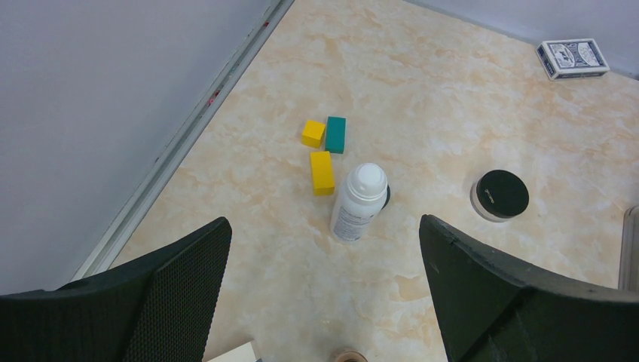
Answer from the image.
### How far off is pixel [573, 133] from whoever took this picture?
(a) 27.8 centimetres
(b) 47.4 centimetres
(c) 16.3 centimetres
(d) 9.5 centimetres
(b)

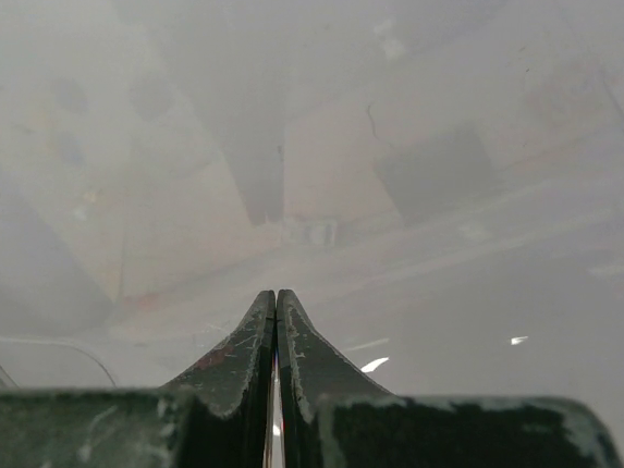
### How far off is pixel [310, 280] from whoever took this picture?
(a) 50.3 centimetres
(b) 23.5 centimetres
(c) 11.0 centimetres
(a)

